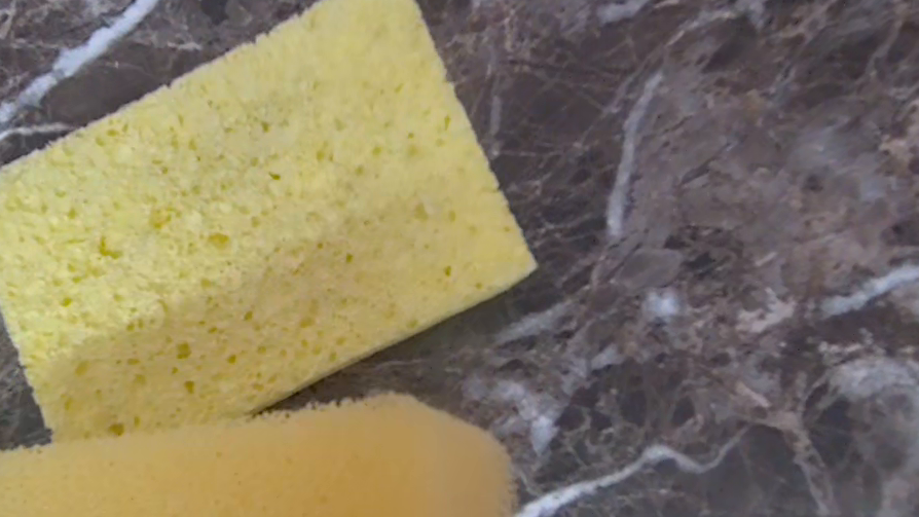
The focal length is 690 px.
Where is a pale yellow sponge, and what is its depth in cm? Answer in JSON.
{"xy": [274, 217], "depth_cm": 16.9}
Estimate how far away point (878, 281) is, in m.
0.177
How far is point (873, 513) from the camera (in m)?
0.174
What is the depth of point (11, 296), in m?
0.170
